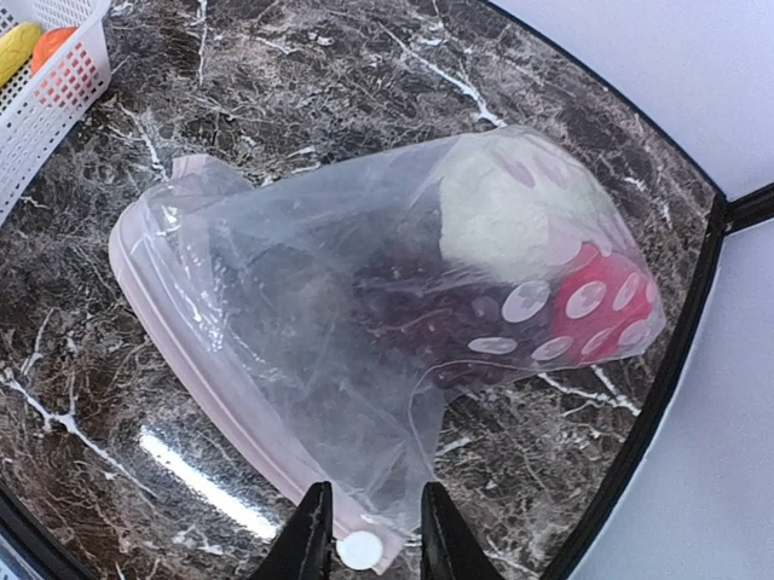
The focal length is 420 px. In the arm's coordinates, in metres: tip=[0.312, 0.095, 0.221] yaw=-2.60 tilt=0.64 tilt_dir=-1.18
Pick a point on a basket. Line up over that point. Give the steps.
Basket: at (41, 108)
Going straight down, the gripper lands at: (347, 412)
Offset right in the picture: about -0.266 m
Offset up in the picture: about 0.231 m
Picture right, in the arm's axes = (cos(yaw), sin(yaw)) = (cos(-2.60), sin(-2.60)) = (-0.857, -0.516)
Picture up, in the arm's axes = (-sin(yaw), cos(yaw)) = (0.516, -0.857)
Move = offset right * picture right + offset up * picture up = -0.266 * (-0.857, -0.516) + 0.231 * (0.516, -0.857) = (0.347, -0.061) m
Target = tip + move = (0.312, 0.095) + (0.347, -0.061) = (0.659, 0.034) m
Distance to move = sqrt(0.347^2 + (-0.061)^2) = 0.352 m
Lined up already (within 0.02 m)? 0.352 >= 0.02, so no
